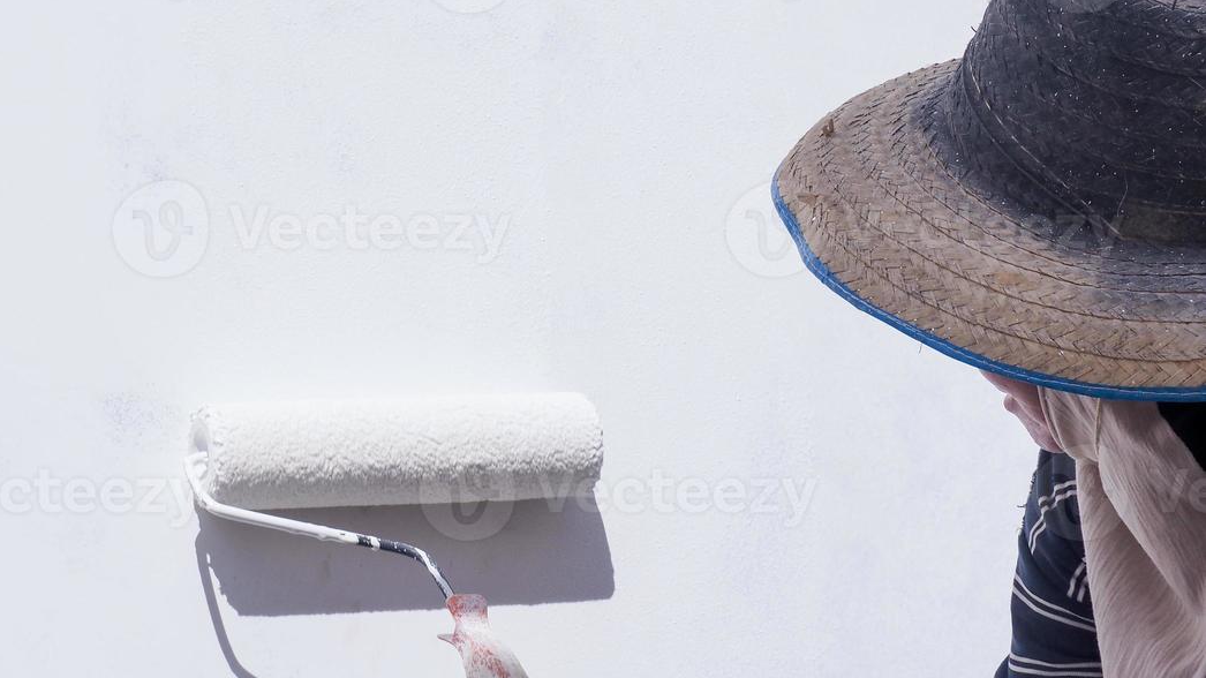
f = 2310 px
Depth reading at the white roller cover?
~1.39 meters.
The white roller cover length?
~0.25 meters.
